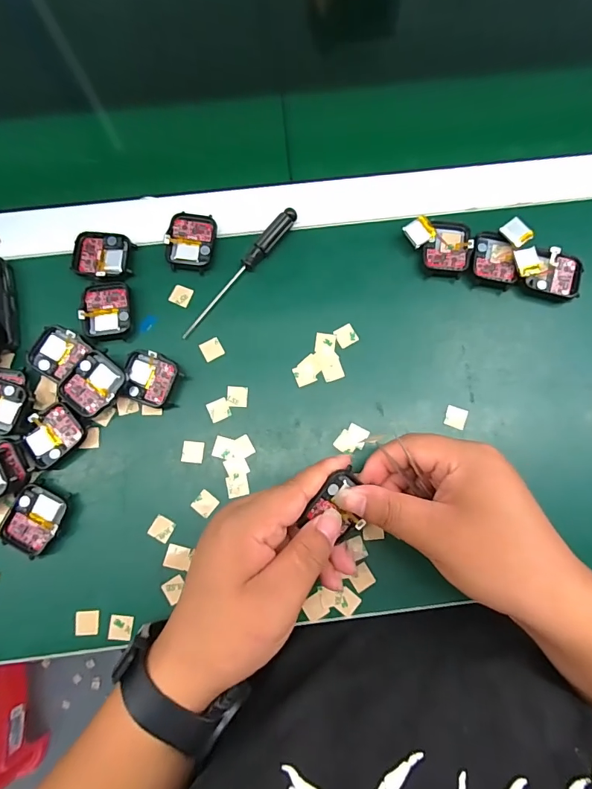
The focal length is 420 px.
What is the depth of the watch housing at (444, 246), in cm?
33.6
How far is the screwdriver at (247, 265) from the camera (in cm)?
33.1
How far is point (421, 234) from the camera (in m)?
0.327
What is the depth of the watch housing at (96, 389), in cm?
30.8
